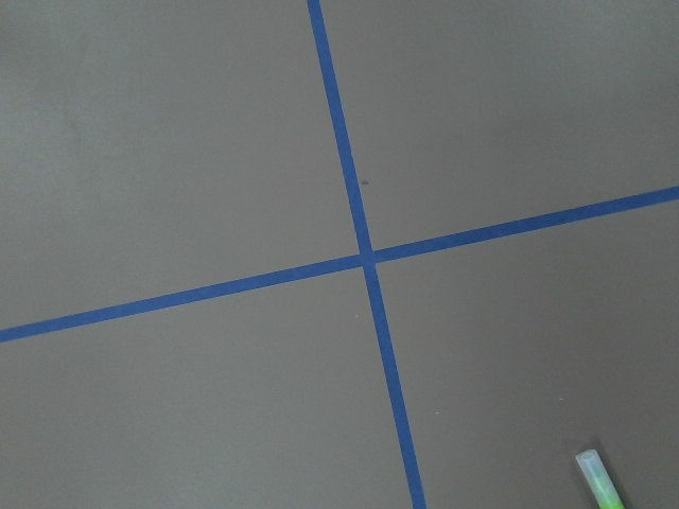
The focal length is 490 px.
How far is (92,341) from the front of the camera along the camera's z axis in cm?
40.3

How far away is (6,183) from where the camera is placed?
413 millimetres

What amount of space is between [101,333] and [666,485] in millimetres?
457

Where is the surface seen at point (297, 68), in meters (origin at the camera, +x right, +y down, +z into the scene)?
(-0.034, -0.152, 0.398)

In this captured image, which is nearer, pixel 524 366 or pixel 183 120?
pixel 524 366

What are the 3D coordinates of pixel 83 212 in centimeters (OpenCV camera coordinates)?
(-21.2, -3.7, 40.7)

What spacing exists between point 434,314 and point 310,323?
3.86 inches

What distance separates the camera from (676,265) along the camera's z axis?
1.224ft

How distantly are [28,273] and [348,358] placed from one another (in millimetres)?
275

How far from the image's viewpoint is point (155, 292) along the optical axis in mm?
401

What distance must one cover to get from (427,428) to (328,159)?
226 mm

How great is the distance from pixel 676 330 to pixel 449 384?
6.93 inches

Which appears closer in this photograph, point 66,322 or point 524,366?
point 524,366

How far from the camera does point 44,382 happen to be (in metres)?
0.405

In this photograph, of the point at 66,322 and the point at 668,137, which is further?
the point at 66,322

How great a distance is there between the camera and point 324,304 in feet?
1.283

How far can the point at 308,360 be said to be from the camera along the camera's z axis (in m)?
0.391

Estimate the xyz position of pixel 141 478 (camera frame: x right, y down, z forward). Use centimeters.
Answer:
(-16.0, 18.0, 39.7)

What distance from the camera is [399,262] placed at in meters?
0.388

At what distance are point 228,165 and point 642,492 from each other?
0.408 meters

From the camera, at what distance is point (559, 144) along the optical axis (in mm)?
382
